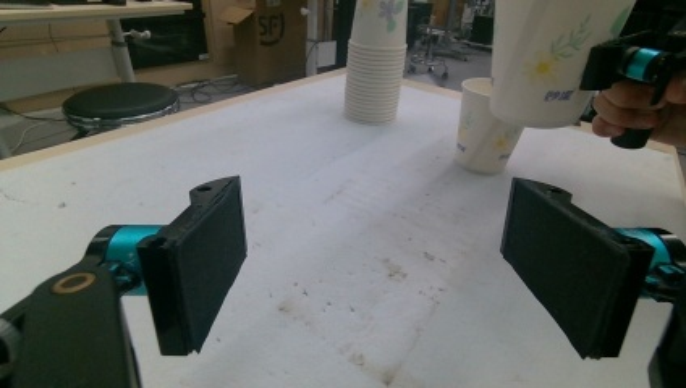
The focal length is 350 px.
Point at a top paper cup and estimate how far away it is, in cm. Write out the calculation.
Position in the image: (379, 21)
Opposite edges: (354, 21), (405, 24)
Apparent span = sqrt((405 - 354)^2 + (24 - 21)^2) = 51 px
True span ≈ 5.9 cm
Depth = focal length * true span / apparent span = 350 * 5.9 / 51 = 40.5 cm
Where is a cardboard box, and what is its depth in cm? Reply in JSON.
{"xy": [267, 21], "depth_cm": 235.9}
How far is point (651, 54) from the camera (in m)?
0.175
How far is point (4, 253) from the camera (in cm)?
22.8
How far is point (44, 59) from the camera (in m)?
1.475
